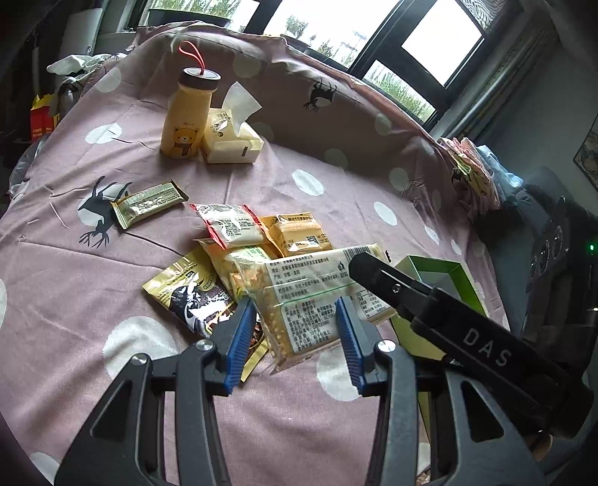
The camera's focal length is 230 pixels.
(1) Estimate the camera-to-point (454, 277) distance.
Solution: About 380 mm.
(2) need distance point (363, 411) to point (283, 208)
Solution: About 290 mm.
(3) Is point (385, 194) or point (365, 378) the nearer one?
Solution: Point (365, 378).
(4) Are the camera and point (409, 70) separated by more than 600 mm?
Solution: Yep.
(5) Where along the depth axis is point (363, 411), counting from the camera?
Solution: About 188 mm.
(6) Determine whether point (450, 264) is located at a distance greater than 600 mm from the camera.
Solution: Nope.
